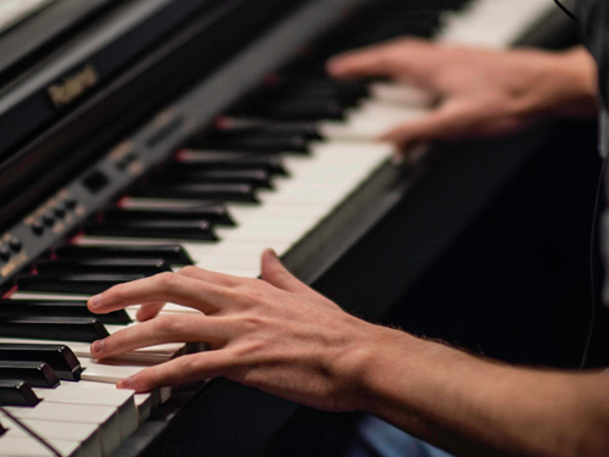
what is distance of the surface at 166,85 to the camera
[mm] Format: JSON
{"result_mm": 1030}

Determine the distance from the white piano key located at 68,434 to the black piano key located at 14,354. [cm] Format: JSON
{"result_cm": 9}

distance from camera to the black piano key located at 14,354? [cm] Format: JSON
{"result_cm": 77}

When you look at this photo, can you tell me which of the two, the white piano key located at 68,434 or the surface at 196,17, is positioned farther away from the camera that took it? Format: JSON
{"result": "surface at 196,17"}

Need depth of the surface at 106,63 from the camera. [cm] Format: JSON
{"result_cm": 97}

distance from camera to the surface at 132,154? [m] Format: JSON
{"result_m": 0.99}

